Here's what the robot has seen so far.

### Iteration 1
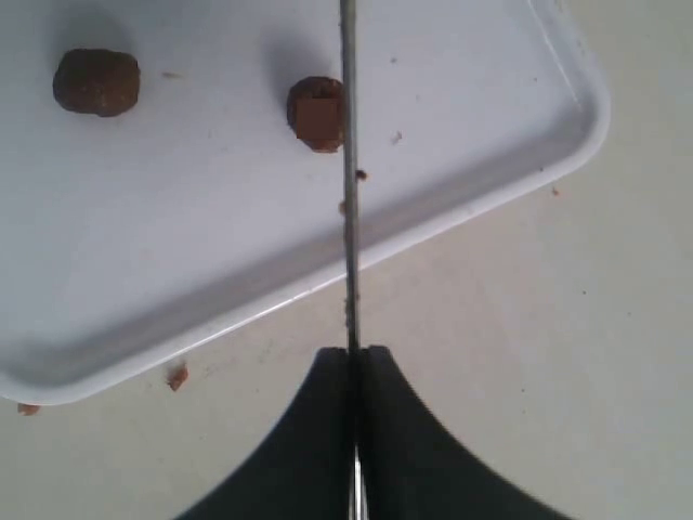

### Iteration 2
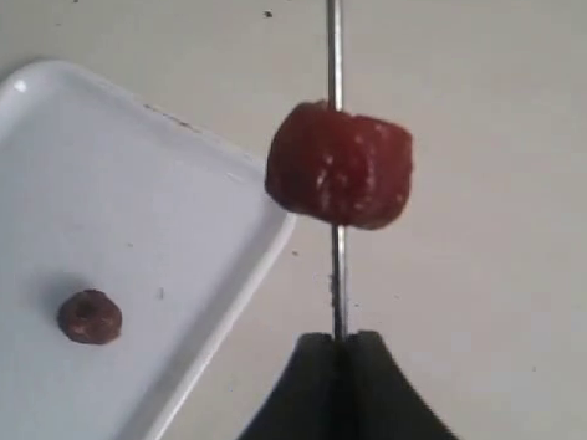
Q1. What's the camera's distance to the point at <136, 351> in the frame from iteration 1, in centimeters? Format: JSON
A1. {"value_cm": 19.0}

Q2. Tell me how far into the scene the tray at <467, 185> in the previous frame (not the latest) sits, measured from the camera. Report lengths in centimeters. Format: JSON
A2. {"value_cm": 21.5}

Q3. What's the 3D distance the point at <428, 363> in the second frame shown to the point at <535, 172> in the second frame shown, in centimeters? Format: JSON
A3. {"value_cm": 12.0}

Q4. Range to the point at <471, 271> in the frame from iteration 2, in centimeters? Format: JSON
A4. {"value_cm": 30.6}

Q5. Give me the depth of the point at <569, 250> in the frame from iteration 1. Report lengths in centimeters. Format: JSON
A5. {"value_cm": 21.9}

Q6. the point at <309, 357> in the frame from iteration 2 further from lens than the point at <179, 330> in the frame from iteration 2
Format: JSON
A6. {"value": false}

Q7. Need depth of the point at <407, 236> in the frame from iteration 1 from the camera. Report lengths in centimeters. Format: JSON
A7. {"value_cm": 20.5}

